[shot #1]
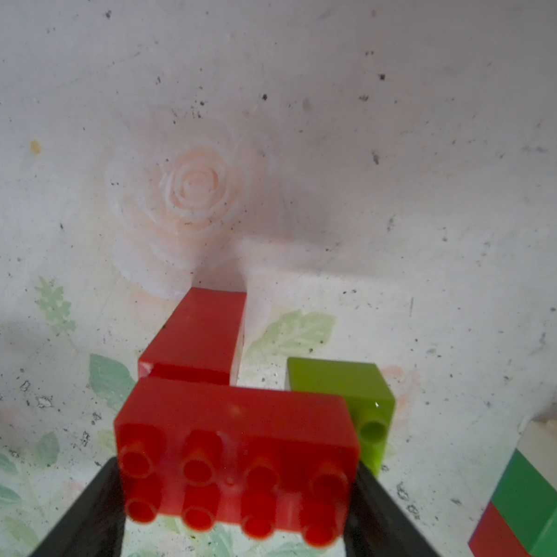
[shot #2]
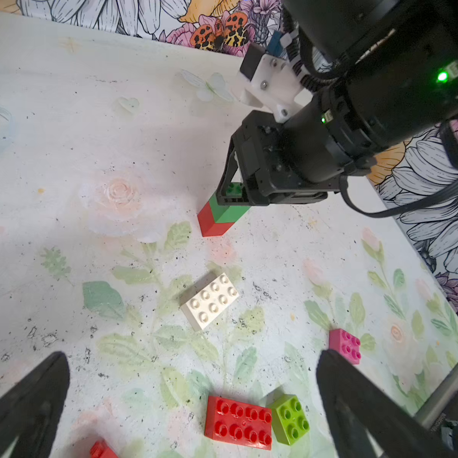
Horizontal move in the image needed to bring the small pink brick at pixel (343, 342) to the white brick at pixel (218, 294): left.
